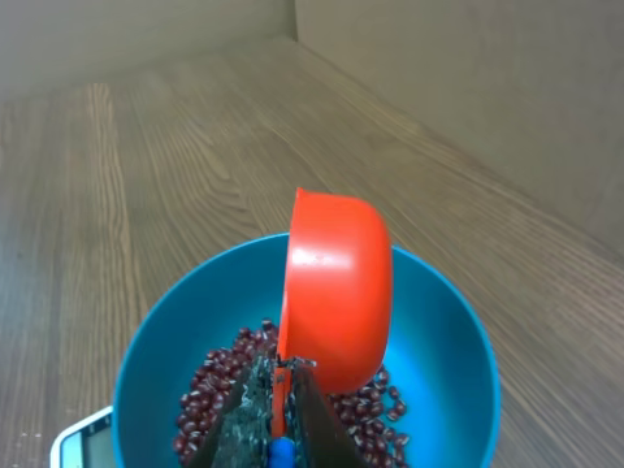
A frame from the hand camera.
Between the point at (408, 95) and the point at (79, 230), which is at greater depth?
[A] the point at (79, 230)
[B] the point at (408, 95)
[B]
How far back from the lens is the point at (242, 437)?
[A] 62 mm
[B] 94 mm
[A]
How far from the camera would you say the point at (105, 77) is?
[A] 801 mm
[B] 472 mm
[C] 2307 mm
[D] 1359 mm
[A]
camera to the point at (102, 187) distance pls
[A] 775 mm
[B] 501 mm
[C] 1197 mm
[B]
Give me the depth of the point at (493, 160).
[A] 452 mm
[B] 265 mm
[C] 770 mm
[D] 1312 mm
[A]
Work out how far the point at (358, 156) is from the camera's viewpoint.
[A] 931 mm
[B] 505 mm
[B]
